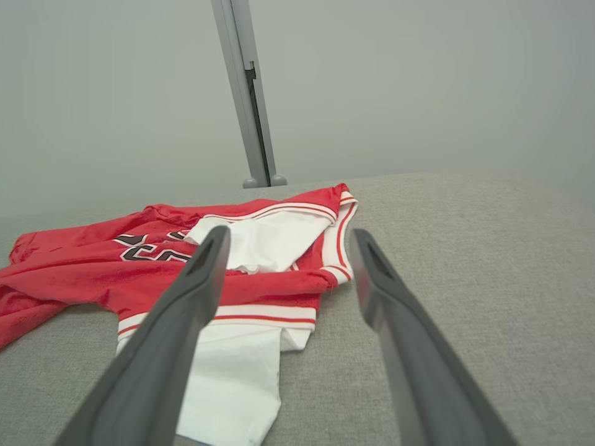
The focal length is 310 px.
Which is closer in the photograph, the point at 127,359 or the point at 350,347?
the point at 127,359

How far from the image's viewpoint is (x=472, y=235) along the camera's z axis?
1.018 feet

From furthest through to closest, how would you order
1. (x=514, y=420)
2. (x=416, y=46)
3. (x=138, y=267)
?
(x=416, y=46)
(x=138, y=267)
(x=514, y=420)

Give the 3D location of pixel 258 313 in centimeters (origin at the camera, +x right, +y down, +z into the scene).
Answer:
(-3.1, 7.1, 23.8)

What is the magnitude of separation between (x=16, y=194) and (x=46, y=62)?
410mm

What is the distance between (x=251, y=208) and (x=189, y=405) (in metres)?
0.221

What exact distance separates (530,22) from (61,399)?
0.858 metres

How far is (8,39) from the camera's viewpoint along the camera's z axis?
585 millimetres

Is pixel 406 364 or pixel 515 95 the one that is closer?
pixel 406 364

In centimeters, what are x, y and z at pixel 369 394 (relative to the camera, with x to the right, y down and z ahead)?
(4.6, 11.1, 19.5)

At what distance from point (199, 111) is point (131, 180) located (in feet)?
0.893

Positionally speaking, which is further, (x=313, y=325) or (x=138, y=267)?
(x=138, y=267)

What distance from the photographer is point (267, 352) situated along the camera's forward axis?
0.201 metres

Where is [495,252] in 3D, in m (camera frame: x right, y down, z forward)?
(0.188, 0.028, 0.286)

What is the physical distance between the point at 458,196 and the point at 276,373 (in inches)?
12.15

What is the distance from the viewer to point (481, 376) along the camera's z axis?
0.197 metres

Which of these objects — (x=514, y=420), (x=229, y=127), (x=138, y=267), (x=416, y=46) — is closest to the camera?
(x=514, y=420)

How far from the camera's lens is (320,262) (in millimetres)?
282

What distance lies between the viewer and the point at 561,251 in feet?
0.918

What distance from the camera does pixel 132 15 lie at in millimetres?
561

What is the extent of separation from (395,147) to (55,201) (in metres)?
0.909

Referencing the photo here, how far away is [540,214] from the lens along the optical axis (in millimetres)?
332

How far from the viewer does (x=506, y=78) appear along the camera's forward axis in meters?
0.602
